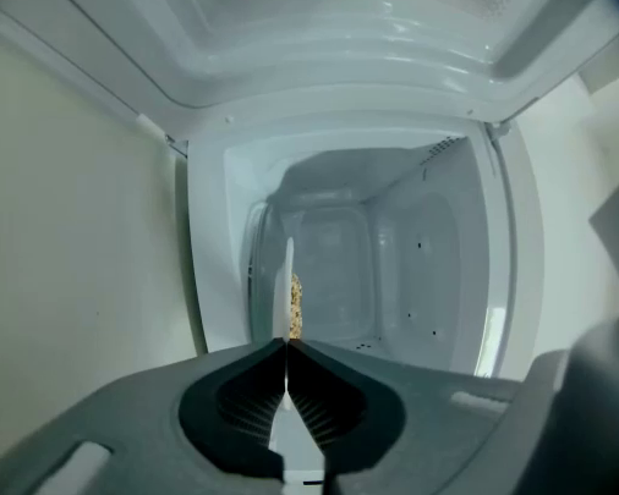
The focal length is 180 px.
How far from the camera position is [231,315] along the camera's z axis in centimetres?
12.7

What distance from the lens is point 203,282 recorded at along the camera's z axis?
4.87 inches

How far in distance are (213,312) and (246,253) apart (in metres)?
0.054

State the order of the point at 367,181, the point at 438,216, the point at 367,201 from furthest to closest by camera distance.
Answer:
the point at 367,201 > the point at 367,181 > the point at 438,216

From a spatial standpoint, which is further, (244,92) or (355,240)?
(355,240)

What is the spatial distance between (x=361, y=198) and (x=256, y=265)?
10.19 inches

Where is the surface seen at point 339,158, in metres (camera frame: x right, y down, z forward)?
(0.034, -0.097, 0.190)

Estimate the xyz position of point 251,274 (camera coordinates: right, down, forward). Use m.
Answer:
(-0.048, 0.022, 0.146)

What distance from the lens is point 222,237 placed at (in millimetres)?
124

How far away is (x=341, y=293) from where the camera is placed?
1.201 ft

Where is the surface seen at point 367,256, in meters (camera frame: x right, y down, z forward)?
(0.118, 0.017, 0.368)

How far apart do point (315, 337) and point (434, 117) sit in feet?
1.274

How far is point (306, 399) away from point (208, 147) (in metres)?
0.178

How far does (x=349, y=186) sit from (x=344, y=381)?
287 mm

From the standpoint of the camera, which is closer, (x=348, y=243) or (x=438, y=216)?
(x=438, y=216)

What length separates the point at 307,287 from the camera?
0.363 m

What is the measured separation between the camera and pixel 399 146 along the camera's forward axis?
133 mm

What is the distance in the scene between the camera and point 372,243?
362 mm

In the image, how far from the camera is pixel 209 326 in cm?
12.5

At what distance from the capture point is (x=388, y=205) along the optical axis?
288mm

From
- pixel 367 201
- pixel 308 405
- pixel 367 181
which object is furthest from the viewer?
pixel 367 201

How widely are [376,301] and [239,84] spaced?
38.8 cm

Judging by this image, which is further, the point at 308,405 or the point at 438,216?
the point at 438,216
